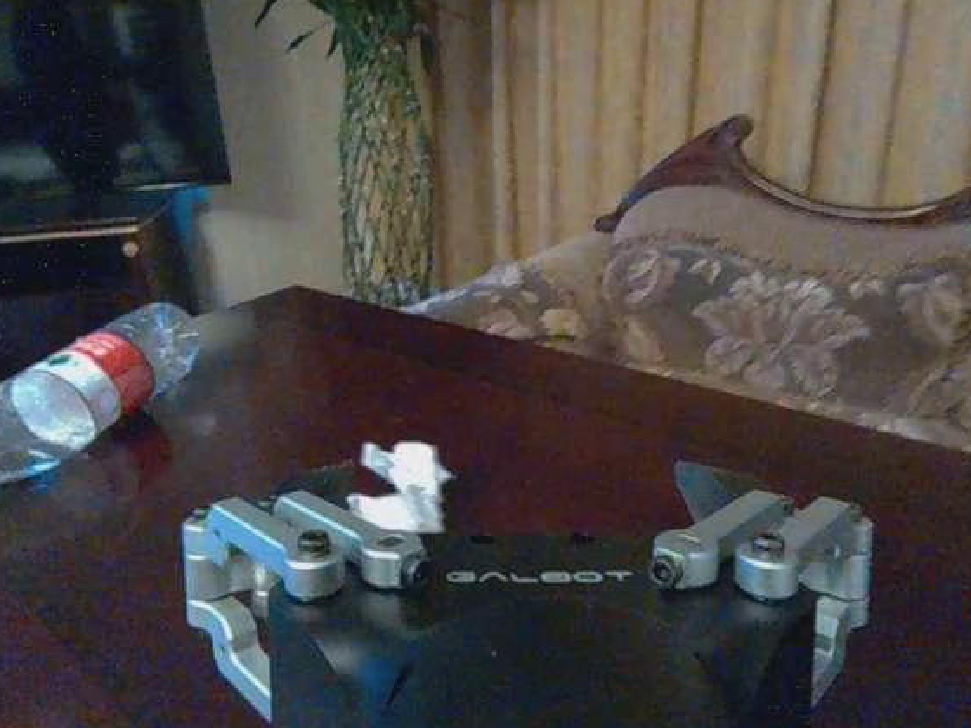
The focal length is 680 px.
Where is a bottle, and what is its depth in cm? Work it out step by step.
Location: (56, 397)
Endpoints: (32, 365), (80, 451)
Size in the image = sqrt((80 - 32)^2 + (451 - 365)^2) = 98 px
Actual size ≈ 6.3 cm
Depth = focal length * actual size / size in the image = 680 * 6.3 / 98 = 43.7 cm
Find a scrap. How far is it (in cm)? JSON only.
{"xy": [399, 482], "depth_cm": 34.5}
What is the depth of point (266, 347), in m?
0.60
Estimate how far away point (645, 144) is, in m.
2.23
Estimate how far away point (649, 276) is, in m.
1.44
